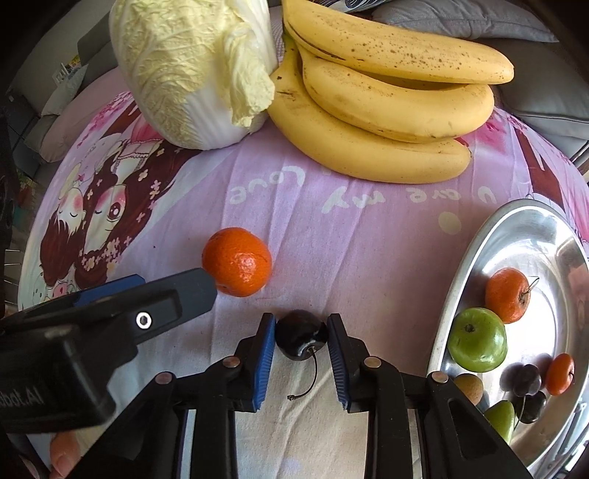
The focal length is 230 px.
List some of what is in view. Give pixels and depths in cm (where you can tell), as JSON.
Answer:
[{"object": "napa cabbage", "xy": [191, 70]}, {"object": "green fruit", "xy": [477, 339], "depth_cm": 8.2}, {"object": "steel tray", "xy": [515, 228]}, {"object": "dark cherry", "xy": [301, 339], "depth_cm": 10.7}, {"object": "mandarin", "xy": [237, 262], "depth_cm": 10.8}]

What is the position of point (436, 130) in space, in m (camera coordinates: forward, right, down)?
(0.101, 0.083, -0.078)

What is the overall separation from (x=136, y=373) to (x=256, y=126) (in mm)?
219

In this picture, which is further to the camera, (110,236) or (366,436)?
(110,236)

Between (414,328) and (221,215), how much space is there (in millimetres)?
144

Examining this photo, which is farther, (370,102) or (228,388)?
(370,102)

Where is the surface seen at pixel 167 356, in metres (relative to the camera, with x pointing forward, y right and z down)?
(0.128, -0.091, 0.067)

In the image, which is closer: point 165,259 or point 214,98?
point 214,98

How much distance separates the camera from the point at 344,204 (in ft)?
0.469

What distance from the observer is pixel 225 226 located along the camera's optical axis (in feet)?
0.475

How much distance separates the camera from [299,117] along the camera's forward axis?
4.87 inches

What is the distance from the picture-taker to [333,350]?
0.098 meters

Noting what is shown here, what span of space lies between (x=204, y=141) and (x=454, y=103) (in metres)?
0.178

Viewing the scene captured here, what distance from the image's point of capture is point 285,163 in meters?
0.152

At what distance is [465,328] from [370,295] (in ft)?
0.195

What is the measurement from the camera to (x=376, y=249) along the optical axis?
13.2cm

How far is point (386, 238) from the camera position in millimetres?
133

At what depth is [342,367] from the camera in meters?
0.077
